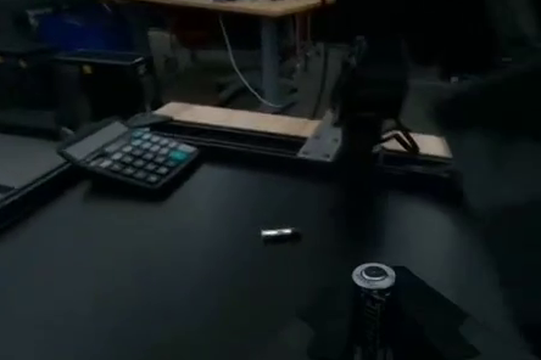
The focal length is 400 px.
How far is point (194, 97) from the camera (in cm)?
283.5
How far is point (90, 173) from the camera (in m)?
0.514
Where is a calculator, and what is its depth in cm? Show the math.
Pixel: (129, 156)
Endpoints: (76, 138), (185, 171)
Apparent size = sqrt((185 - 76)^2 + (171 - 138)^2) = 114 px
Physical size: about 15.9 cm
Depth = focal length * physical size / apparent size = 400 * 15.9 / 114 = 55.8 cm
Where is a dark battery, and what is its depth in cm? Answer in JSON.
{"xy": [373, 275], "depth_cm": 9.7}
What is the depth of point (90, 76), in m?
2.117
